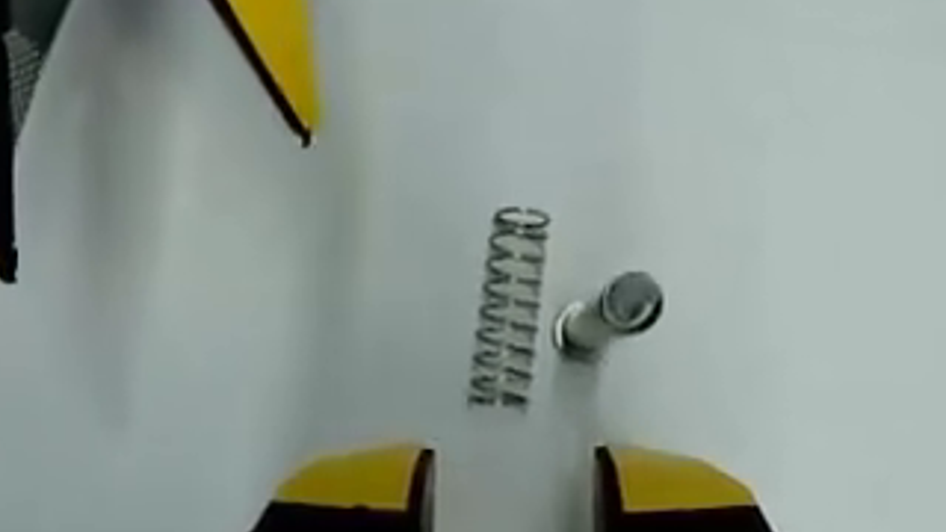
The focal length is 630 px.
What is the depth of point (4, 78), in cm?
10.3
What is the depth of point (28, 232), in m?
0.171
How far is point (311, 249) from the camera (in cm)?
17.2
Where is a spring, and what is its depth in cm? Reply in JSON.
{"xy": [515, 246], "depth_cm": 17.3}
